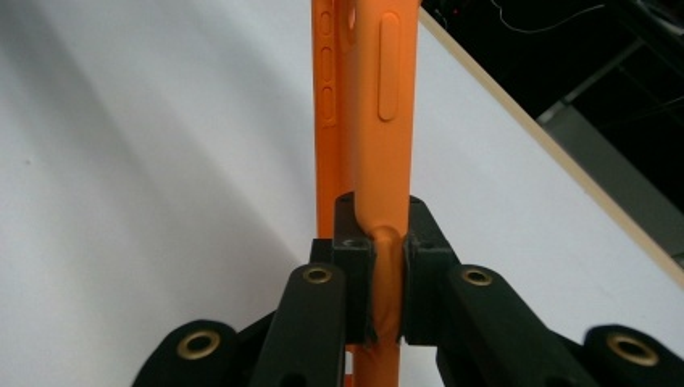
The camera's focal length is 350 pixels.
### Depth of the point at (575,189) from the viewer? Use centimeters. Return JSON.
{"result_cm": 33.3}

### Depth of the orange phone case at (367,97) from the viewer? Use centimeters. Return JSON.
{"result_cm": 7.0}

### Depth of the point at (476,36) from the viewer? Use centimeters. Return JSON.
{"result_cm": 139.4}

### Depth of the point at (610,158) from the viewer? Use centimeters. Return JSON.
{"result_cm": 134.3}

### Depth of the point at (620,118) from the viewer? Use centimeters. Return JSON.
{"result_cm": 127.0}

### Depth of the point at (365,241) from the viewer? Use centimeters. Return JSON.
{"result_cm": 7.6}

